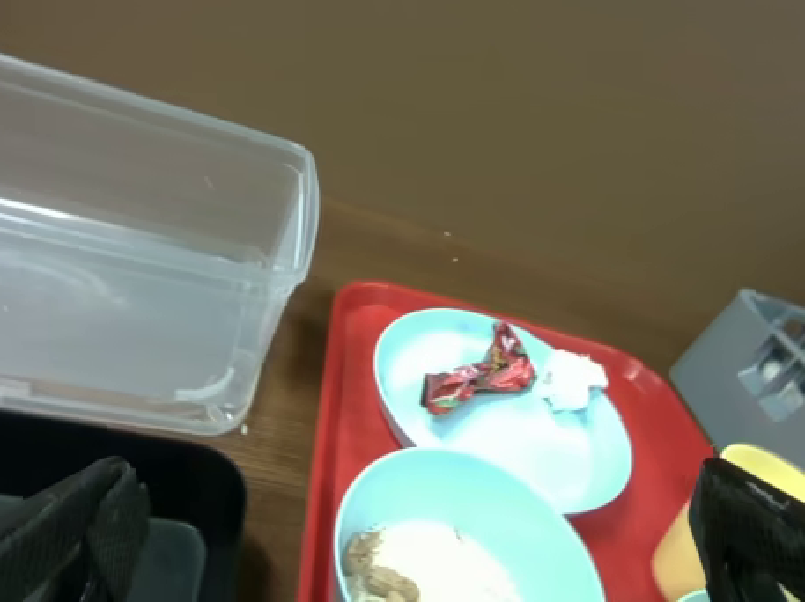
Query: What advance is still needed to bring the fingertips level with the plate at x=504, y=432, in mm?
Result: 227 millimetres forward.
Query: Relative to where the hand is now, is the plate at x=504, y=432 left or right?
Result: Right, judging by the image.
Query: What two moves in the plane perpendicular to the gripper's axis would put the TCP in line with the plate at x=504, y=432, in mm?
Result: Shift 57 millimetres right and 181 millimetres down.
